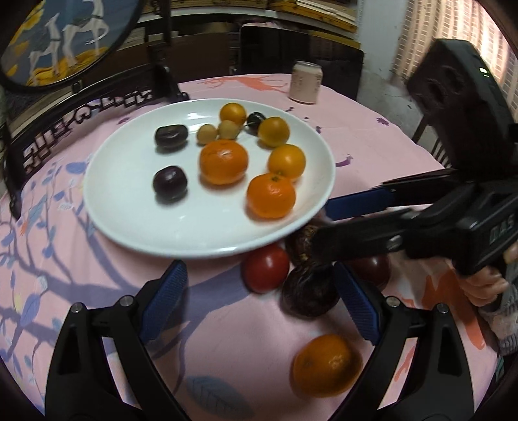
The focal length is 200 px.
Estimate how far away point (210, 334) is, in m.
0.10
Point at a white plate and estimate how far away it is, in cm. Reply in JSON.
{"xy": [129, 207], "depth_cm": 15.0}
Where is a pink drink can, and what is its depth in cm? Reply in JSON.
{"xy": [306, 82], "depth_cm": 34.3}
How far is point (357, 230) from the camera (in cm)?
8.1
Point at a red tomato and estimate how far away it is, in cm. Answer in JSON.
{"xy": [265, 268], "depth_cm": 11.4}
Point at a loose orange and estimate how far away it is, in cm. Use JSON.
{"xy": [325, 364], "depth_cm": 7.2}
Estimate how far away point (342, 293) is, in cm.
9.5
